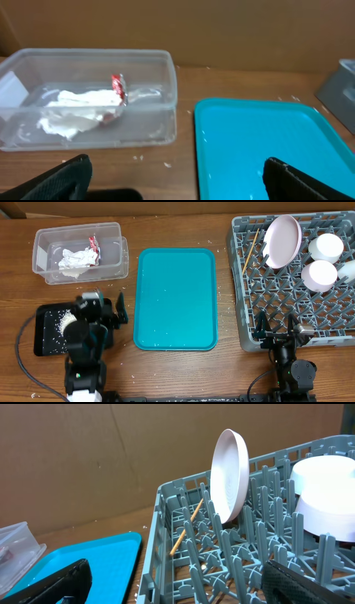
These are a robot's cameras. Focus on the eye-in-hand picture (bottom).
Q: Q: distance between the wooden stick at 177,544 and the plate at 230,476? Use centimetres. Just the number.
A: 18.2
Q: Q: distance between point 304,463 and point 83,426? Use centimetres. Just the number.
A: 59.4
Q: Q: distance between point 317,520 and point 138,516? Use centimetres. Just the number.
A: 47.8
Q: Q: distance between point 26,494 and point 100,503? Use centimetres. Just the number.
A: 27.2
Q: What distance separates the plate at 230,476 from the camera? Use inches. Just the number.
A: 15.2
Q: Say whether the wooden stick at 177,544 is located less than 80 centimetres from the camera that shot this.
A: Yes.
